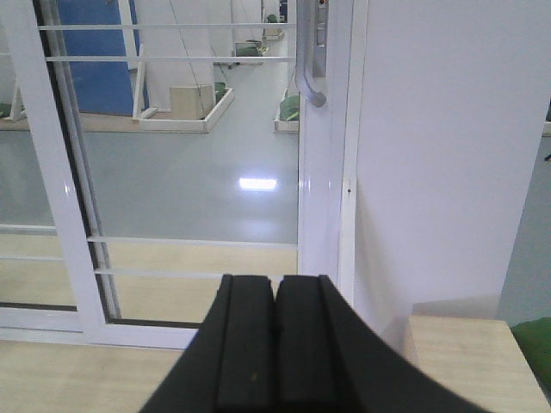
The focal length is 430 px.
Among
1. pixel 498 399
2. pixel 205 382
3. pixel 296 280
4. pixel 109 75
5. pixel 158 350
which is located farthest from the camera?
pixel 158 350

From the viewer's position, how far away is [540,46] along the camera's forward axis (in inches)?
34.31

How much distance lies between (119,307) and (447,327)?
37.18 inches

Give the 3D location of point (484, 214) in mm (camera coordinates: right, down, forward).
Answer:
(508, 58, 1040)

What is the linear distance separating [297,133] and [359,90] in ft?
0.58

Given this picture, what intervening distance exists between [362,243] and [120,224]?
0.66 metres

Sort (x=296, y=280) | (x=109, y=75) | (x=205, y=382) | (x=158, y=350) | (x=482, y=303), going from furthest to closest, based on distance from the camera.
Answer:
1. (x=158, y=350)
2. (x=482, y=303)
3. (x=109, y=75)
4. (x=296, y=280)
5. (x=205, y=382)

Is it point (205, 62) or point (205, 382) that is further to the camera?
point (205, 62)

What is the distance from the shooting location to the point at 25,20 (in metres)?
0.98

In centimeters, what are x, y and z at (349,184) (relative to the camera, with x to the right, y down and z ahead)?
(18.6, -1.5, 105.2)

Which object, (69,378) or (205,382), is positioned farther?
(69,378)

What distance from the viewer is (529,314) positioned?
1.31 m

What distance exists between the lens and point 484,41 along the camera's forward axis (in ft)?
2.87

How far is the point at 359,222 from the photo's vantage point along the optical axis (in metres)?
1.09

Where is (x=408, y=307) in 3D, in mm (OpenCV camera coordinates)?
(371, 324, 1186)

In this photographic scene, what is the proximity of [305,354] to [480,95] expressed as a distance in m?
0.97

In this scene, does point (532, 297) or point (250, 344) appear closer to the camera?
point (250, 344)

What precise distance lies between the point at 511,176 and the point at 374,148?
316 millimetres

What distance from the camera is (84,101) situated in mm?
1054

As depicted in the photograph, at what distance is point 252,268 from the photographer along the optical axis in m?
1.21

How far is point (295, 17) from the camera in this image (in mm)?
912

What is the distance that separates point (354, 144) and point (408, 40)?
9.80 inches

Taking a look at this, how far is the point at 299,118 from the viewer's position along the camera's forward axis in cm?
101.0
